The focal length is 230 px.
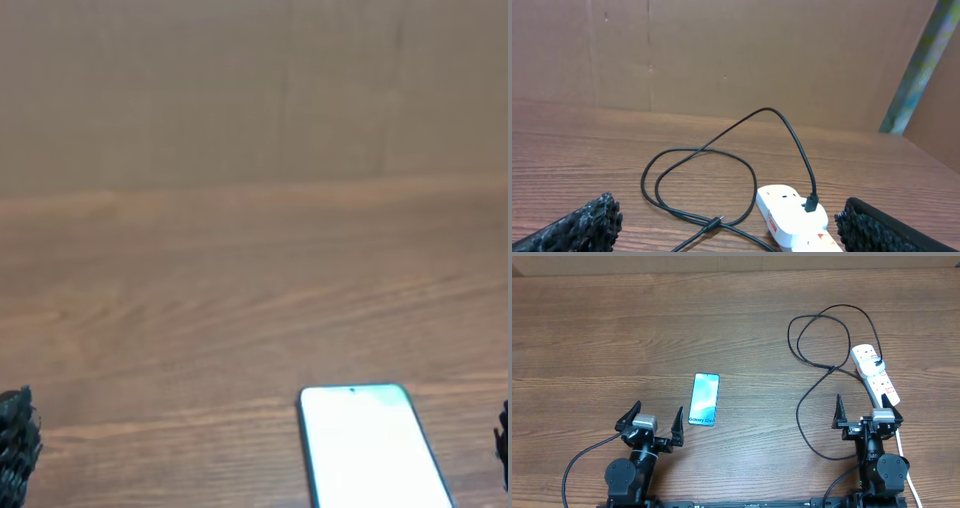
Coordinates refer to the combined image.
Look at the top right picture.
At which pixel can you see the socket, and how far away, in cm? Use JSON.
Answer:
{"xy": [793, 214], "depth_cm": 26.7}

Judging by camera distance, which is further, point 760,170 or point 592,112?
point 592,112

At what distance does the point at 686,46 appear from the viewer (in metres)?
0.558

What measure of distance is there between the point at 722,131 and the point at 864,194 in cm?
32.1

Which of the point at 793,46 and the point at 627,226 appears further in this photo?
the point at 793,46

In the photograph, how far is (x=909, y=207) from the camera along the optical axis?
1.248 feet

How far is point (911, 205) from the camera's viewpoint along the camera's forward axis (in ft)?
1.263

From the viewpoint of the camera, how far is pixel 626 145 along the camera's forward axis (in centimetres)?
45.5

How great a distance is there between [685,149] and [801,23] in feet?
1.316

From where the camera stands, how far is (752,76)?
1.940 ft

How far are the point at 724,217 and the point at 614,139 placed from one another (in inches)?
11.79

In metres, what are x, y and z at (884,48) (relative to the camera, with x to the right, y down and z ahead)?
(0.382, -0.195, 0.570)

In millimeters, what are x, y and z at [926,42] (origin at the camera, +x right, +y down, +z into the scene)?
(485, -210, 567)

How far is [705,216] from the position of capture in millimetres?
316

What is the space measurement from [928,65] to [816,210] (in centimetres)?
58.0

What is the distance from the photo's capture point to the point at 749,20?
0.539 m

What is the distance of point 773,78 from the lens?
23.40 inches

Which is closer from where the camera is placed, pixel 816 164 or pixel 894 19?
pixel 816 164
